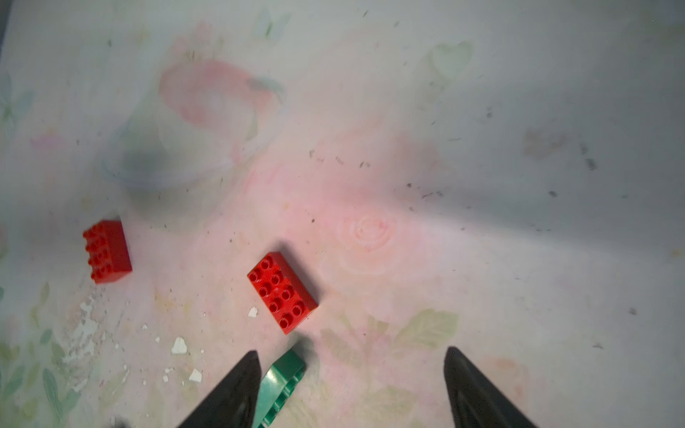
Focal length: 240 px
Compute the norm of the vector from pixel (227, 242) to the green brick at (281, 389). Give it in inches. 5.8 in.
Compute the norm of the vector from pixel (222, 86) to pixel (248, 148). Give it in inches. 3.3 in.
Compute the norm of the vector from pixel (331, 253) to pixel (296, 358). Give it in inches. 3.8 in.
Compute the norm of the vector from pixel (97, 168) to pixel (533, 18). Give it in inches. 20.6 in.
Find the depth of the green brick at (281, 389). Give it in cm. 20.0 cm.
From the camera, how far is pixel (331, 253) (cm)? 23.0 cm.
